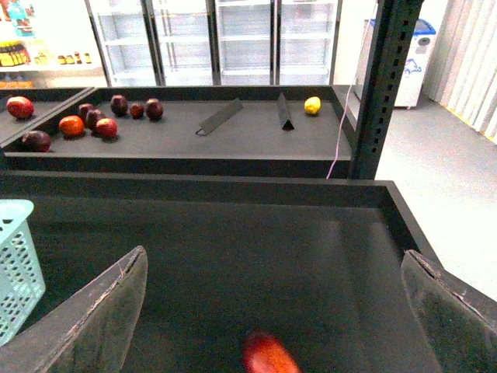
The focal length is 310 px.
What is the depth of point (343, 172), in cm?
89.2
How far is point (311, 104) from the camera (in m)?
1.37
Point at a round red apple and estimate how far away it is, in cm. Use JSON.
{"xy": [19, 106], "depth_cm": 138.6}
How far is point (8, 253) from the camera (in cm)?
49.4
